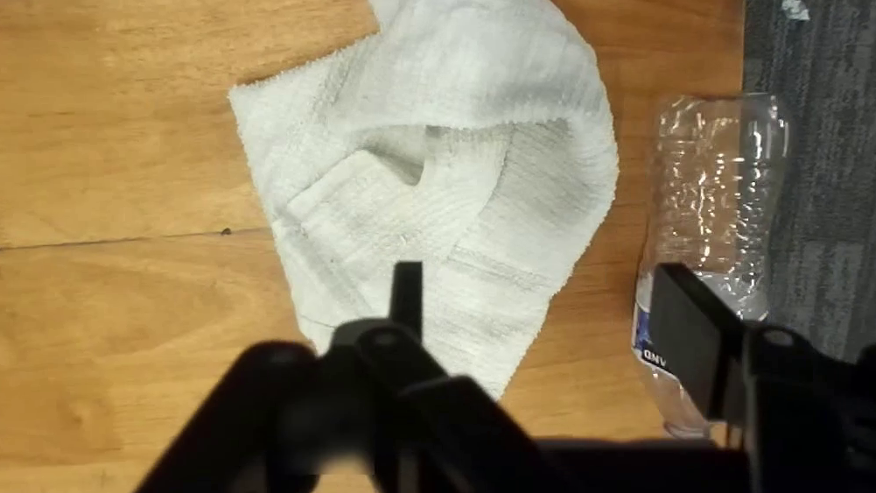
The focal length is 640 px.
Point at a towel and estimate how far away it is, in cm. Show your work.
Position in the image: (481, 59)
Endpoints: (273, 237), (614, 128)
Size in the image = sqrt((614 - 273)**2 + (237 - 128)**2) = 358 px
True size ~ 18.8 cm
Depth = focal length * true size / size in the image = 640 * 18.8 / 358 = 33.6 cm
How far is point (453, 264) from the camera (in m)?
0.36
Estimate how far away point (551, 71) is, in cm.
29.7
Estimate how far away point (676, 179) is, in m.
0.37
